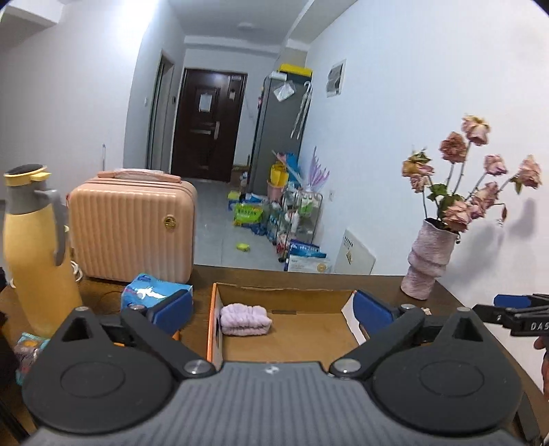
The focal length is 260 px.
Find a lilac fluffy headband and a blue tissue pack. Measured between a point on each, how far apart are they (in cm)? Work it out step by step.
Lilac fluffy headband: at (245, 320), depth ≈ 47.8 cm
Blue tissue pack: at (151, 292), depth ≈ 46.0 cm
Gap in the image plane ≈ 19.6 cm
Depth gap = 47.8 - 46.0 = 1.8 cm
Straight-line distance = sqrt(gap in the image plane^2 + depth gap^2) = sqrt(19.6^2 + 1.8^2) = 19.7 cm
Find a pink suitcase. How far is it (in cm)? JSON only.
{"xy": [134, 226], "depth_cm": 48.9}
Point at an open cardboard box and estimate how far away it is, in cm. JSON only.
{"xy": [285, 292], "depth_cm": 55.7}
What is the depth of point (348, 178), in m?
1.770
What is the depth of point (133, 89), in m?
2.121
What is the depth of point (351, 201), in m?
1.704
